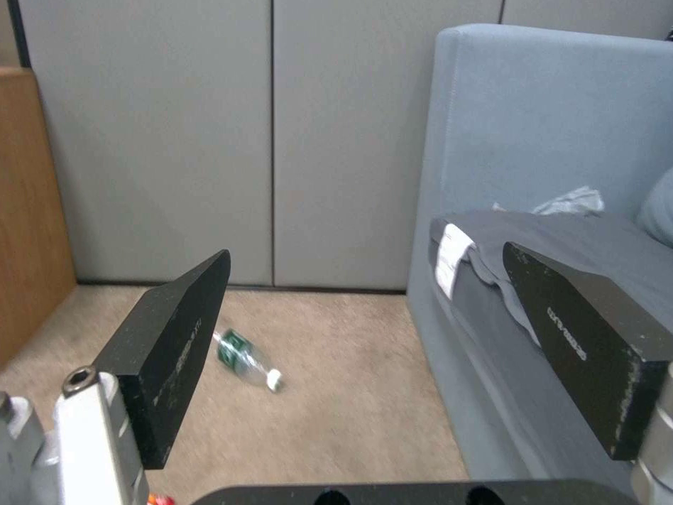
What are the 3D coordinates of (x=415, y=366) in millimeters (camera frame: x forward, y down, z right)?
(832, 207, 192)

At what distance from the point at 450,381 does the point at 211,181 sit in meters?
0.644

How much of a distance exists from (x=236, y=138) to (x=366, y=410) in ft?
1.756

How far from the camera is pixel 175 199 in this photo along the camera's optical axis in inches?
33.84

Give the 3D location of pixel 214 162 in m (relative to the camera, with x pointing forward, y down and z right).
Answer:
(0.816, -0.159, -0.288)

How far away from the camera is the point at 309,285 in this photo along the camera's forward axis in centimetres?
99.2

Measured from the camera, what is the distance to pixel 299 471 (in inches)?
24.04

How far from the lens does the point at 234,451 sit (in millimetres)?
628

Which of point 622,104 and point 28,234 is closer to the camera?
point 622,104

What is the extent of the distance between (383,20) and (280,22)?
20.5cm

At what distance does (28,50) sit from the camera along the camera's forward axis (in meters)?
0.733

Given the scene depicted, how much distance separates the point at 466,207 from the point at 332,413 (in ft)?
1.341

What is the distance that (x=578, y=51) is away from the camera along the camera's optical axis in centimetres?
55.8

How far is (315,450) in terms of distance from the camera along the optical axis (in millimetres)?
643

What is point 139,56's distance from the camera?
0.725m

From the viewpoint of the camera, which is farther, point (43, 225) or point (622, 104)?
point (43, 225)

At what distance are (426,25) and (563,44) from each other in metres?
0.243

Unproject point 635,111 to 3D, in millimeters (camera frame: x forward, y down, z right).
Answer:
(594, -184, 521)

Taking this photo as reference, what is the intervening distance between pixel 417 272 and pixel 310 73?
46.7 cm

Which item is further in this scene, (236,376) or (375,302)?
(375,302)

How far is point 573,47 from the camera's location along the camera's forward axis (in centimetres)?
55.6
